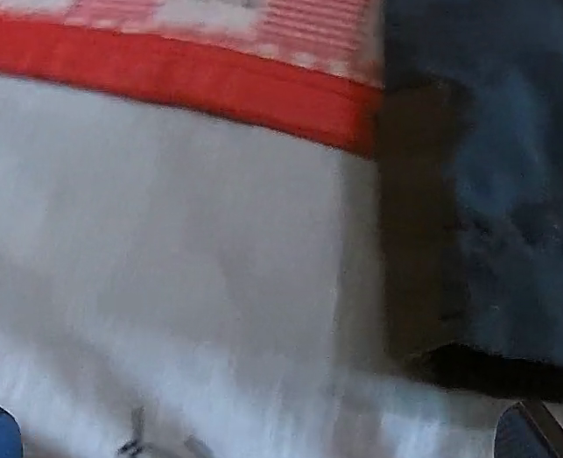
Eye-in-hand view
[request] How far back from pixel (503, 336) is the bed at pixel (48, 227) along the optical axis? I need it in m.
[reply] 0.021 m
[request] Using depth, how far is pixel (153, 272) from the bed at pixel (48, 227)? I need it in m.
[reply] 0.035 m
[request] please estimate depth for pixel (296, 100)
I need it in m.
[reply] 0.163 m
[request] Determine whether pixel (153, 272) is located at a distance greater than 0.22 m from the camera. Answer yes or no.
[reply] No
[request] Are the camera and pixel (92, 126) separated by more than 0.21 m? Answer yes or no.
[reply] No
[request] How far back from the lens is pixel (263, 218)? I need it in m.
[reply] 0.153 m
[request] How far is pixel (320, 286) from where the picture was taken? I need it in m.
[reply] 0.149 m
